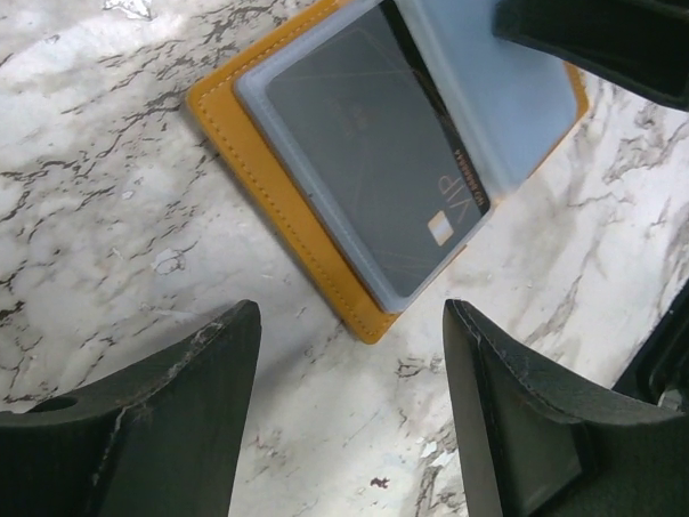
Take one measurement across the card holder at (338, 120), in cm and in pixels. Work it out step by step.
Actual span ≈ 9.7 cm
Edge pixels: (317, 4), (480, 225)
Span in the image = √((480 − 317)² + (225 − 4)²) = 275 px
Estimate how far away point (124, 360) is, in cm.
13.7
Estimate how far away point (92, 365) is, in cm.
13.3
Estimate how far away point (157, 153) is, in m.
0.14
